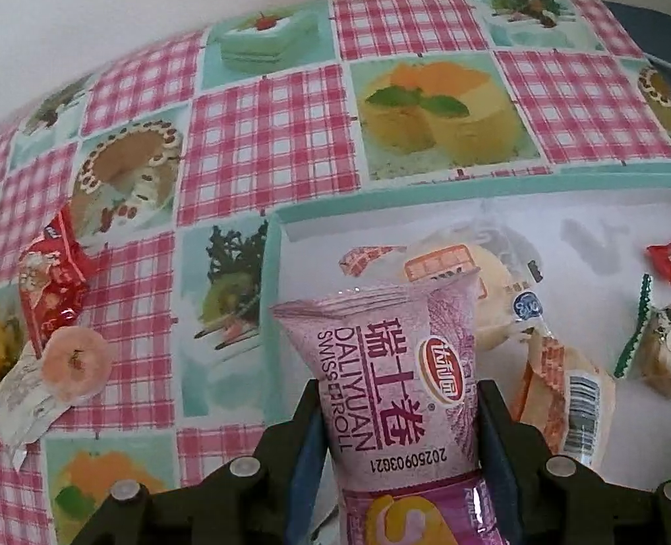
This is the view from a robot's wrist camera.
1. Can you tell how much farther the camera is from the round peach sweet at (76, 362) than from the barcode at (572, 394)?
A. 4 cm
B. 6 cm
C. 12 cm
B
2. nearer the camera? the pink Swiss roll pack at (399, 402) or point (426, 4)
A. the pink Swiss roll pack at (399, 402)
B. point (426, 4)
A
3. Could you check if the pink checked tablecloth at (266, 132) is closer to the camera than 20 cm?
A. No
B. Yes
A
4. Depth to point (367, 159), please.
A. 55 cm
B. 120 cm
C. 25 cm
C
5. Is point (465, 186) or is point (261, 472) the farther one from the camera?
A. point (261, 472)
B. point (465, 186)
B
